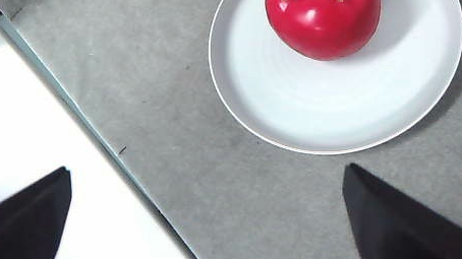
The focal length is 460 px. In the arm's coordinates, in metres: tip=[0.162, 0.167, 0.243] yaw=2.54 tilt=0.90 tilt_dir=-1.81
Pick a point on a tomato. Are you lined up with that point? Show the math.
Tomato: pixel (323, 0)
Going straight down, the gripper lands at: (342, 248)
Gap right in the image ≈ 0.016 m (measured parallel to the ground, though from here the point appears left of the landing spot)
Gap up in the image ≈ 0.146 m
Image right, in the arm's axes = (cos(yaw), sin(yaw)) = (cos(2.54), sin(2.54)) = (-0.824, 0.566)
Image up, in the arm's axes = (-sin(yaw), cos(yaw)) = (-0.566, -0.824)
Move = gap right * image right + gap up * image up = 0.016 * (-0.824, 0.566) + 0.146 * (-0.566, -0.824) = (-0.096, -0.111) m
Target = tip + move = (0.162, 0.167) + (-0.096, -0.111) = (0.066, 0.056) m
Length of the move = sqrt((-0.096)^2 + (-0.111)^2) = 0.147 m
Lined up (within 0.02 m)? 0.147 >= 0.02, so no
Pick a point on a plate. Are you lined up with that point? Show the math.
Plate: pixel (343, 106)
Going straight down, the gripper lands at: (342, 248)
Gap right in the image ≈ 0.014 m
Gap up in the image ≈ 0.097 m
Image right, in the arm's axes = (cos(yaw), sin(yaw)) = (cos(2.54), sin(2.54)) = (-0.824, 0.566)
Image up, in the arm's axes = (-sin(yaw), cos(yaw)) = (-0.566, -0.824)
Move = gap right * image right + gap up * image up = 0.014 * (-0.824, 0.566) + 0.097 * (-0.566, -0.824) = (-0.066, -0.072) m
Target = tip + move = (0.162, 0.167) + (-0.066, -0.072) = (0.096, 0.095) m
Length of the move = sqrt((-0.066)^2 + (-0.072)^2) = 0.098 m
Lined up (within 0.02 m)? 0.098 >= 0.02, so no
